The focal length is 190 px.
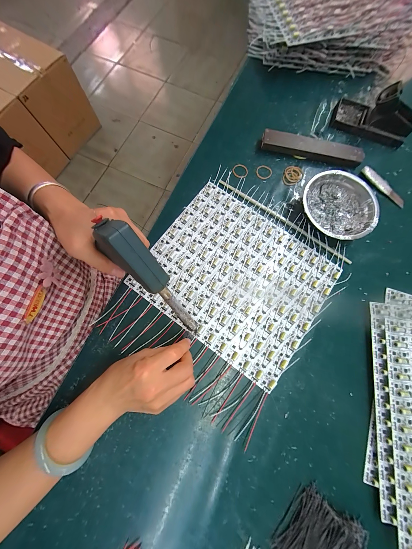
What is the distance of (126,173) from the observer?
117.3cm

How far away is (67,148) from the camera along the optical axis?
1.140m

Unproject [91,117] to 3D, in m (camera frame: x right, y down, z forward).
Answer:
(-0.684, -0.943, 1.123)

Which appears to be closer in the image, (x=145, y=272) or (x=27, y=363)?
(x=145, y=272)

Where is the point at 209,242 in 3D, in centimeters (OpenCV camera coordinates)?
(0.6, -5.6, 33.2)

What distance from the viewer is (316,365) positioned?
0.296m

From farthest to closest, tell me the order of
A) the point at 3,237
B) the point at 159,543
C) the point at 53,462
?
the point at 159,543, the point at 53,462, the point at 3,237

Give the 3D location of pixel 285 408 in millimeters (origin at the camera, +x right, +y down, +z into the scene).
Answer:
(119, 201, 282)

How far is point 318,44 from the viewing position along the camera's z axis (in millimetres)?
376

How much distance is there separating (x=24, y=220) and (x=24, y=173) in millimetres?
167

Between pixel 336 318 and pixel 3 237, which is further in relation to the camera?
pixel 336 318

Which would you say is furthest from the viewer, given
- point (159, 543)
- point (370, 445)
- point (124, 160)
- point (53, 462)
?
point (124, 160)

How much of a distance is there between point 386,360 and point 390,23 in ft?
2.036

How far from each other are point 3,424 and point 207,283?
64.2cm

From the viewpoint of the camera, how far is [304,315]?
309 millimetres

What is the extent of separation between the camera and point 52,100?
942 millimetres

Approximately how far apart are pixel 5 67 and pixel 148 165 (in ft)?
2.233

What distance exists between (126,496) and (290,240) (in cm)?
44.9

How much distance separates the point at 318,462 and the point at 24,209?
49.7 cm

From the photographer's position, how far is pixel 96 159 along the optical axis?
1.176 meters

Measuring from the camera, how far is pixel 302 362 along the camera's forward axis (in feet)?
0.968

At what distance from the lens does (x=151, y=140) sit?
1283 millimetres

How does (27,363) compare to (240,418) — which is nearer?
(27,363)
